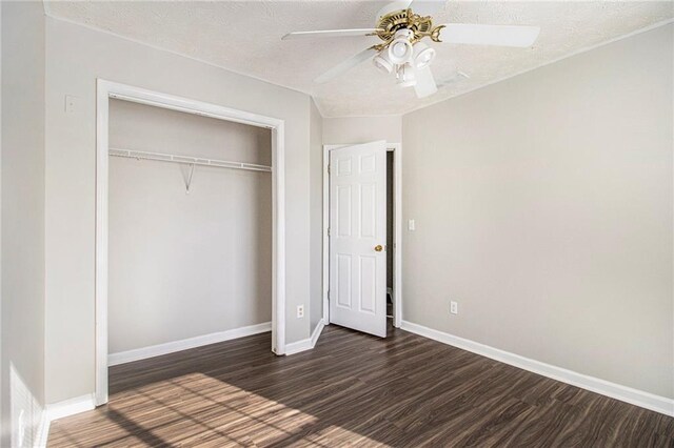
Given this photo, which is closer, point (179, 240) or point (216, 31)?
point (216, 31)

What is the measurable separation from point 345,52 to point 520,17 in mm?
1147

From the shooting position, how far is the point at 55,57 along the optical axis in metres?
2.08

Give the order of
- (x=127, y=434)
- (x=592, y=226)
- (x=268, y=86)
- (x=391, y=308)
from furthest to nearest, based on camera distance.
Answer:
(x=391, y=308), (x=268, y=86), (x=592, y=226), (x=127, y=434)

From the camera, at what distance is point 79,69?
216 cm

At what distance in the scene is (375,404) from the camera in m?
2.26

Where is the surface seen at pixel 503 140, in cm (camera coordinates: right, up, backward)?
(150, 75, -298)

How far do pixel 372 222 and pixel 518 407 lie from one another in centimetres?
206

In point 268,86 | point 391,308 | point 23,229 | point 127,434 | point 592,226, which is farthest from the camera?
point 391,308

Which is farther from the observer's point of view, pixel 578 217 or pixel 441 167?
pixel 441 167

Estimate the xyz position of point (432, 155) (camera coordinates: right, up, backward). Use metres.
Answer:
(1.03, 0.75, -3.59)

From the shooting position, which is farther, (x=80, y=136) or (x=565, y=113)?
(x=565, y=113)

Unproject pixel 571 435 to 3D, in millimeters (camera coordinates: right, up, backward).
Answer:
(1370, -1241, -1938)

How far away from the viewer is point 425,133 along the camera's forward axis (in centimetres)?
365

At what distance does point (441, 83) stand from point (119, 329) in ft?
10.7

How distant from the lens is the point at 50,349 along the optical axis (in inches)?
81.2

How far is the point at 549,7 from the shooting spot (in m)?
1.96

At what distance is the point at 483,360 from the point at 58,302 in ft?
10.8

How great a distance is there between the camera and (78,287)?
215 centimetres

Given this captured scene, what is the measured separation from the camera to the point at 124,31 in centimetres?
222

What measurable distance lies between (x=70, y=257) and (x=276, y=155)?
172cm

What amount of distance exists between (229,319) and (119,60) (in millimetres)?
2498

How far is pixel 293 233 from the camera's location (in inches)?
125
